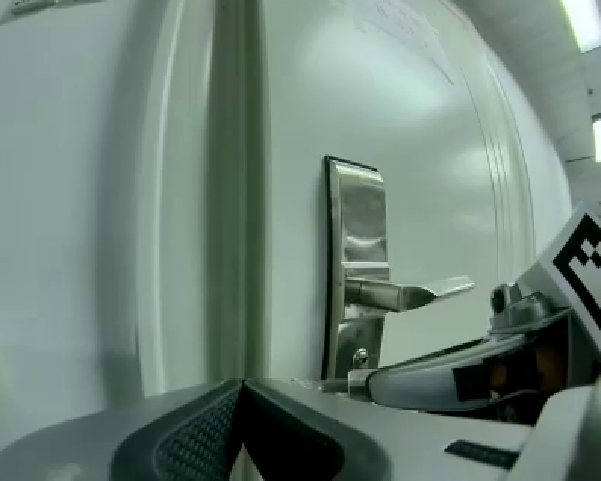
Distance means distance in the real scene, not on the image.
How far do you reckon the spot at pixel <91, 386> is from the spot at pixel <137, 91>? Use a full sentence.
The real-world distance between the spot at pixel <91, 386> and the spot at pixel <137, 91> is approximately 29.5 cm.
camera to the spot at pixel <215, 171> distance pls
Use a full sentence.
The scene depth at the spot at pixel <215, 171> is 19.0 cm.
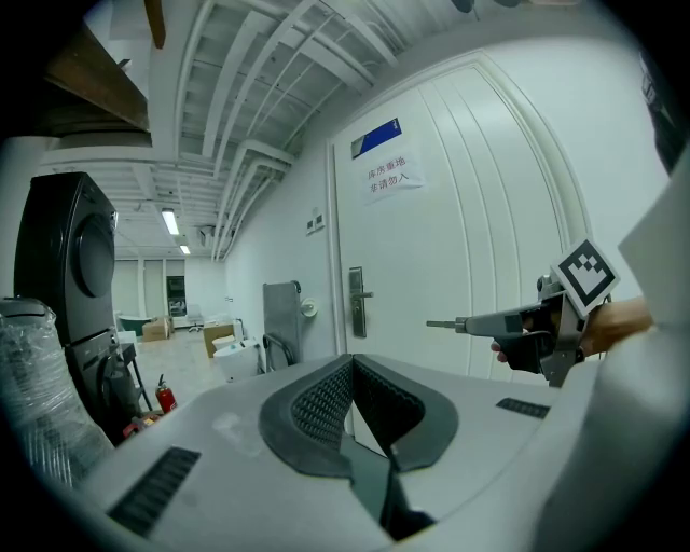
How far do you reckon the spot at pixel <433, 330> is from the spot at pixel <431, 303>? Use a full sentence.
The real-world distance between the spot at pixel <433, 330> and the spot at pixel <431, 303> is approximately 10.0 cm.
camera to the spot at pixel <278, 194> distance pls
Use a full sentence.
The scene depth at the spot at pixel <278, 194> is 151.9 cm.
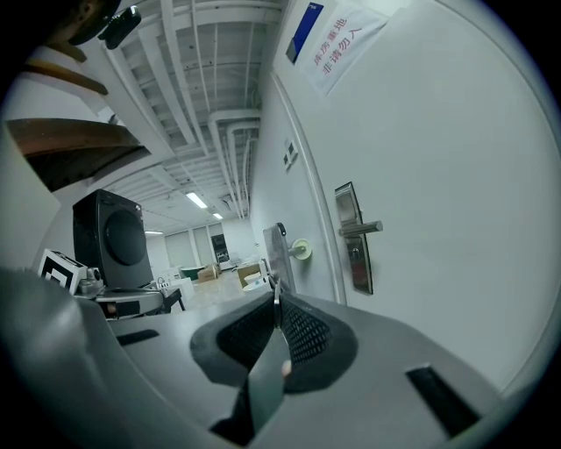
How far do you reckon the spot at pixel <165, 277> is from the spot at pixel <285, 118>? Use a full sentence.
The real-world distance between the spot at pixel <165, 277> and the spot at pixel <285, 118> is approximately 616.4 cm.
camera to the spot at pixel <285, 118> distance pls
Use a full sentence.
The scene depth at the spot at pixel <285, 118> is 65.2 cm.
